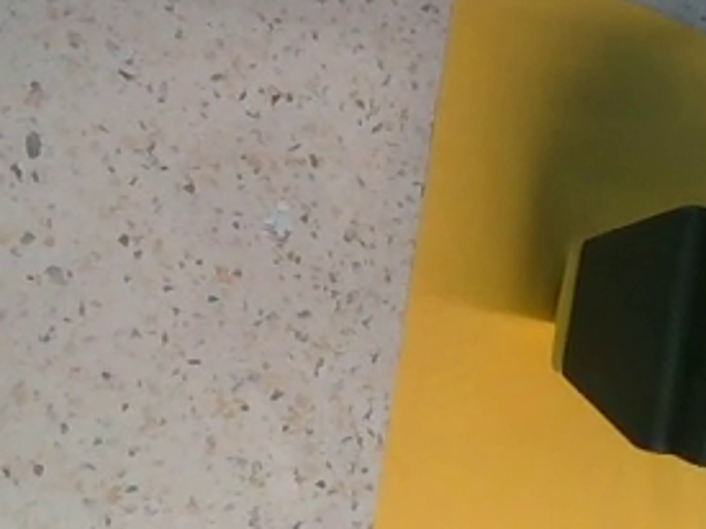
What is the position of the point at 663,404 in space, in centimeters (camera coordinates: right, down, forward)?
(7.3, 3.2, 24.0)

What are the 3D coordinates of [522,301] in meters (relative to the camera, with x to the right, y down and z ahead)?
(0.050, 0.010, 0.298)

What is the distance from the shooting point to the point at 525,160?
298mm

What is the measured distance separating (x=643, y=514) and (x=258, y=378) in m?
0.151

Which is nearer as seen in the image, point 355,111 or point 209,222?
point 209,222

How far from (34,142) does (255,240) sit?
0.192 feet

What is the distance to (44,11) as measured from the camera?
0.215m

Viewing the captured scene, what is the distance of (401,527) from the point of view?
27.6 centimetres

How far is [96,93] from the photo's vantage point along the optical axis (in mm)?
222

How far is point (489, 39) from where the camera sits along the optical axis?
0.288 meters

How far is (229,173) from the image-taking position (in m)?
0.242

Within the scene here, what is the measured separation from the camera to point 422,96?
0.901 feet

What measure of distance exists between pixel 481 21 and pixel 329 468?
131mm

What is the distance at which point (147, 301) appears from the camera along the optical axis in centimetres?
23.2

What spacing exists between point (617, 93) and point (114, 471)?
19.4 centimetres

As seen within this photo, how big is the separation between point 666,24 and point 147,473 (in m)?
0.224

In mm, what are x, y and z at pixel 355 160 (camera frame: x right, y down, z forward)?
(1, -28, 263)

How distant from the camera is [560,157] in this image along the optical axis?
1.004 feet

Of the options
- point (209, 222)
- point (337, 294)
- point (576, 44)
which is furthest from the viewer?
point (576, 44)

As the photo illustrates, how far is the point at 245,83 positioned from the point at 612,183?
13.5 cm

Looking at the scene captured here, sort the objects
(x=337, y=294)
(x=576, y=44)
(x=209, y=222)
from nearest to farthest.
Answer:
(x=209, y=222), (x=337, y=294), (x=576, y=44)

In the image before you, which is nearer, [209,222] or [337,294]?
[209,222]
